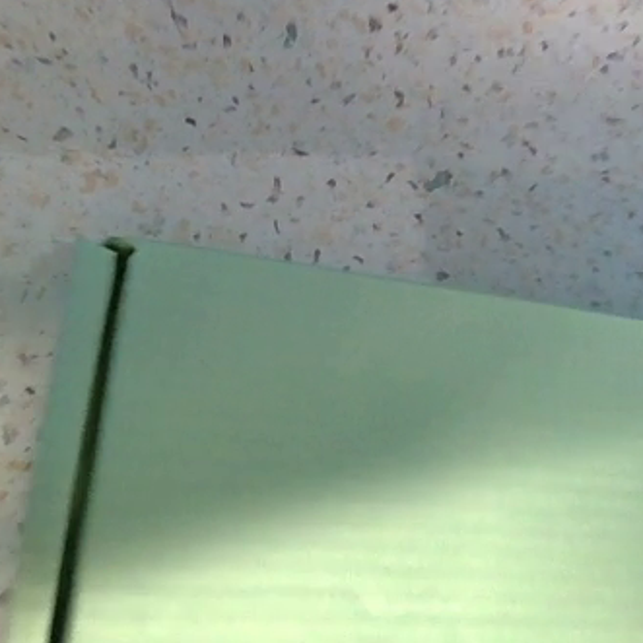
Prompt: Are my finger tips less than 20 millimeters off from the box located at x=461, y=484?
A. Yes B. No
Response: B

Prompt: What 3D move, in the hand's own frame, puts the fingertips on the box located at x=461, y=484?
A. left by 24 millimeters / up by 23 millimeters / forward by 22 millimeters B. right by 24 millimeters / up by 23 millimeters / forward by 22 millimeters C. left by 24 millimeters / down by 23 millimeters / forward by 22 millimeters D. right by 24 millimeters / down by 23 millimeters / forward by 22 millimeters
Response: D

